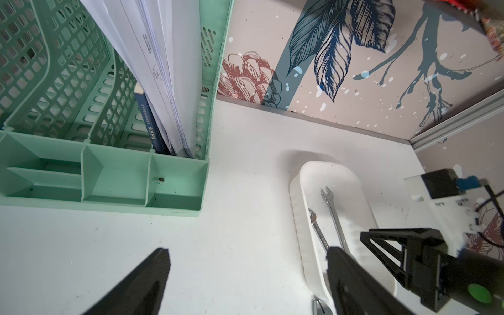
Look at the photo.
**Question:** Would moving the gripper 13 cm in its pointing direction leave it still before the organiser at (63,58)? Return a boolean.
**Answer:** true

**Question:** What lateral offset do the fingertips have to make up to be aligned with the organiser at (63,58) in centimetres? Use a full sentence.
**Answer:** To be in line with the organiser at (63,58), the fingertips should slide 30.1 cm left.

**Question:** wrist view, fingers at the organiser at (63,58), up or down? Use a full sentence.
**Answer:** Per the wrist feed, pointing the jaws at the organiser at (63,58) needs a move up.

